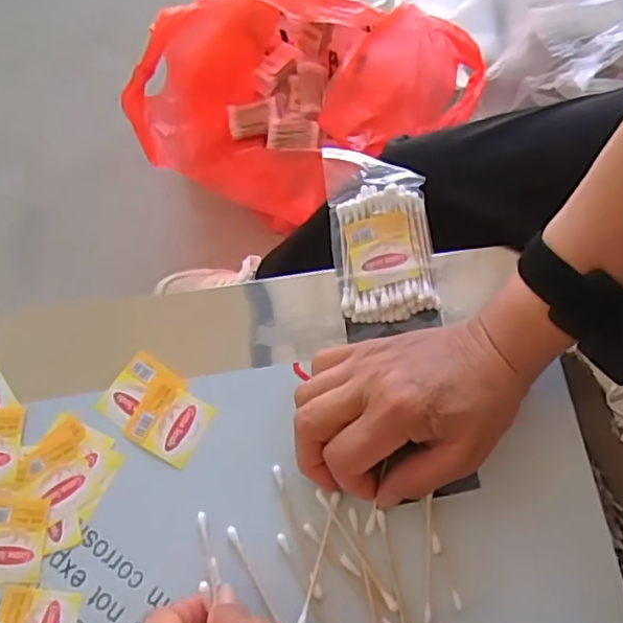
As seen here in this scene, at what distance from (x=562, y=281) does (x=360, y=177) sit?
14.7cm

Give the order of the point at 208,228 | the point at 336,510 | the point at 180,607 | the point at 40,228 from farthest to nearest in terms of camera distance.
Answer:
the point at 40,228 → the point at 208,228 → the point at 336,510 → the point at 180,607

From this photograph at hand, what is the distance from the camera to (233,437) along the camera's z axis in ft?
1.23

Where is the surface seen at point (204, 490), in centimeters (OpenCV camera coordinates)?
(-6.1, 10.1, 36.7)

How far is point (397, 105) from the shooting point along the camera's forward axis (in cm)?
79.2

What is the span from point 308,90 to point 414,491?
68.2 centimetres

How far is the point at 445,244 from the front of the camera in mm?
409

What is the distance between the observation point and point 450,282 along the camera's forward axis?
0.40 metres

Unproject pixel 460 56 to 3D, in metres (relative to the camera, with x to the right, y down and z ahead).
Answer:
(0.180, -0.308, 0.746)

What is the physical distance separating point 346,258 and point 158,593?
0.712ft

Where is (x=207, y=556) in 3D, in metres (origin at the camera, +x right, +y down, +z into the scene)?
(-0.057, 0.134, 0.355)

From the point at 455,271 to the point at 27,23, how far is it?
1.11 meters

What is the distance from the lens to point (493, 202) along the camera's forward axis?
0.40 meters

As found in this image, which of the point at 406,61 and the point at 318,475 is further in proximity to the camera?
the point at 406,61

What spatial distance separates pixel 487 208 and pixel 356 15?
481 millimetres

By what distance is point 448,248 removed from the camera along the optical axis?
408 mm

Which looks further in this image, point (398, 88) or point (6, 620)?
point (398, 88)

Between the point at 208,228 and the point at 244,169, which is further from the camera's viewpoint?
the point at 208,228

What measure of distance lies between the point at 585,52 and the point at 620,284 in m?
0.46

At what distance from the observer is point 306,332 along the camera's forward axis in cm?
39.6

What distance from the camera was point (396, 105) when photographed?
0.79 metres

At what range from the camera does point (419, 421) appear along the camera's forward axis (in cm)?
32.0

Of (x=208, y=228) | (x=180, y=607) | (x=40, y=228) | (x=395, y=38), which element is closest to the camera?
(x=180, y=607)
